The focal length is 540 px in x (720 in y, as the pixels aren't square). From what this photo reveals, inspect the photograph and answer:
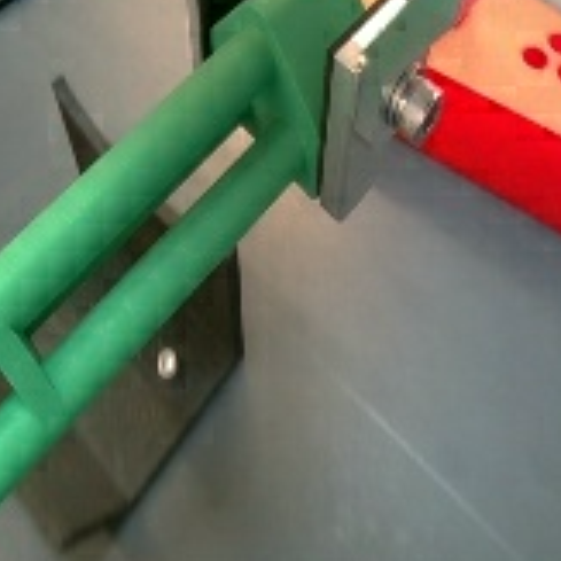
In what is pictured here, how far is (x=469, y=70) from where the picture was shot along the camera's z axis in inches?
11.76

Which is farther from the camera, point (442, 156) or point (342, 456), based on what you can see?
point (442, 156)

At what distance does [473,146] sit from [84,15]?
286 millimetres

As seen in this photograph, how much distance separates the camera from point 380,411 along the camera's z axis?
271mm

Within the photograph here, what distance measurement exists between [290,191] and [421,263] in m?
0.083

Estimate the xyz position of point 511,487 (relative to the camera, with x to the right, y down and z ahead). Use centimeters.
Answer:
(10.7, 7.1, 25.8)

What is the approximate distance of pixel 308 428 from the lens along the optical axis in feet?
0.875

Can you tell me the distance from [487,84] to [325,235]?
109 mm

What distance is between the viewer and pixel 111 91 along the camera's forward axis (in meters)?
0.357

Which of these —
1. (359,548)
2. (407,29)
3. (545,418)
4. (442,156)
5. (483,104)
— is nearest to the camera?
(407,29)

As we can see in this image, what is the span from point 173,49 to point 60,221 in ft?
0.972

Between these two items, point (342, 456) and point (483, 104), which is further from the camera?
point (483, 104)

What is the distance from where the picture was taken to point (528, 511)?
0.833 ft

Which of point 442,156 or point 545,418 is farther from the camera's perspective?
point 442,156

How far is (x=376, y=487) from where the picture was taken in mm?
257

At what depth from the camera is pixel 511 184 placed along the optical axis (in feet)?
1.036

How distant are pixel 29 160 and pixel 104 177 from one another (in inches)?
10.19

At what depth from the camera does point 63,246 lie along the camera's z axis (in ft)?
0.340

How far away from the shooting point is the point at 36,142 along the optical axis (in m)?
0.337

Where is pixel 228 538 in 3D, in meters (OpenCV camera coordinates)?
(-0.023, 0.086, 0.246)

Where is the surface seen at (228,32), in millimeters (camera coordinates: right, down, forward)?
(-12, -45, 125)

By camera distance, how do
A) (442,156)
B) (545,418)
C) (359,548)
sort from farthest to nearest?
(442,156)
(545,418)
(359,548)

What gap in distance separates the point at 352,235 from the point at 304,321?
0.169ft
